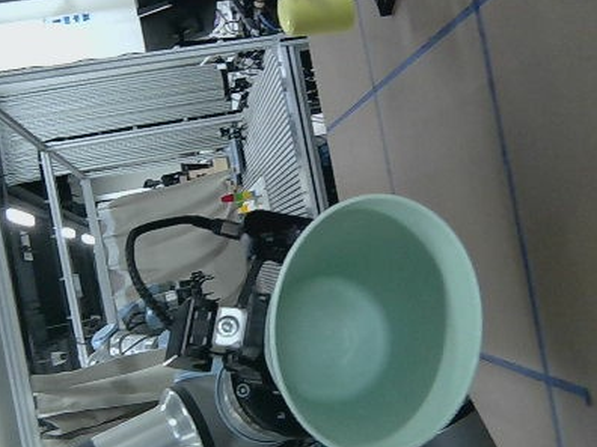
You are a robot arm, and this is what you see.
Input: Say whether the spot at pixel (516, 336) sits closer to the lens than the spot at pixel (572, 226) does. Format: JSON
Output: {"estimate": false}
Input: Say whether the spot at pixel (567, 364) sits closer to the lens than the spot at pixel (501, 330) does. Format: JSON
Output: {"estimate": true}
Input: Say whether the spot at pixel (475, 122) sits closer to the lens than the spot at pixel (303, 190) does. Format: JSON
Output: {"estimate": true}
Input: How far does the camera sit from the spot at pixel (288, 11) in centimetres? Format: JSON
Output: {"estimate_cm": 89.2}
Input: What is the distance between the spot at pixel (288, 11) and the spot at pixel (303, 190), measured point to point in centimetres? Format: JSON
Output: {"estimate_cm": 127.8}
